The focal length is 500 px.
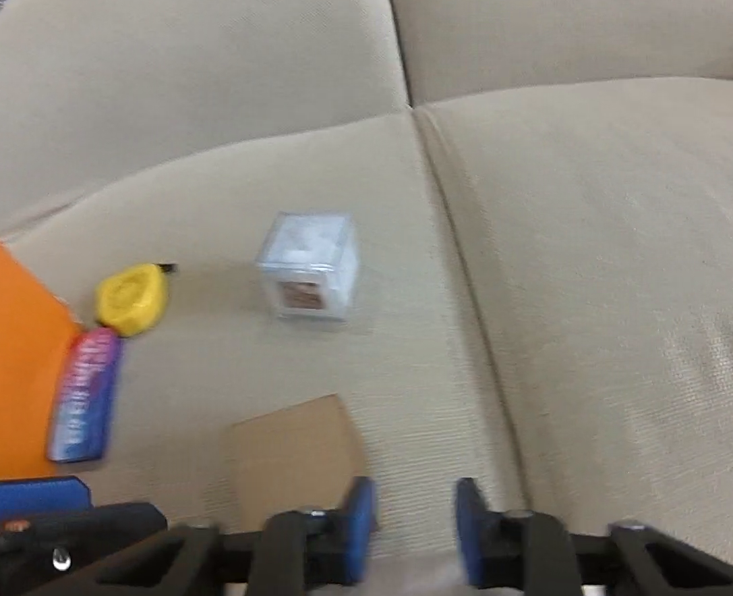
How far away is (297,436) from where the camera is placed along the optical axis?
0.22 m

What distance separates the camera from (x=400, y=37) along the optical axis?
18.22 inches

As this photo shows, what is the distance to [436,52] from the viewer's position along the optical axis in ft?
1.54

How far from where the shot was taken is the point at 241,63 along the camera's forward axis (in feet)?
1.53

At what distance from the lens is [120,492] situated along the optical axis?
265 mm

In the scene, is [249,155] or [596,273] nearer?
[596,273]

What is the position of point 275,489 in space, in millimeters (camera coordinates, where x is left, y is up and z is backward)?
(41, -81, -202)

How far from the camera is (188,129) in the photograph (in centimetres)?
49.4

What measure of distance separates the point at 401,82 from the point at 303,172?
15.1 centimetres

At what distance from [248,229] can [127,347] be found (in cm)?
13.2

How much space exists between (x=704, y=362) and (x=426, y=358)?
0.528 ft

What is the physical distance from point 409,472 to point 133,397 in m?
0.19

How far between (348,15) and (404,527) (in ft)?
1.49

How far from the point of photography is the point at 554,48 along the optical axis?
46.1cm

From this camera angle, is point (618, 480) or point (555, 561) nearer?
point (555, 561)

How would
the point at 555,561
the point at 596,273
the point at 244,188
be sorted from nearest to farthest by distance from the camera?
the point at 555,561, the point at 596,273, the point at 244,188

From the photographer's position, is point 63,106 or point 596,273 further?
point 63,106

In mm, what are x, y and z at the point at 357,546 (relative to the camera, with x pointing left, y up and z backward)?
(3, -49, -91)

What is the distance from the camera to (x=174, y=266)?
38.1 cm

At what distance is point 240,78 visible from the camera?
1.553ft

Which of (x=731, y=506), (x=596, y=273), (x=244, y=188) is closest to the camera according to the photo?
(x=731, y=506)

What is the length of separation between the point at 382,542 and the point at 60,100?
0.56 m

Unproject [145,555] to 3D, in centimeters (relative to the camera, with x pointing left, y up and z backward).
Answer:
(4.0, -4.2, -7.3)
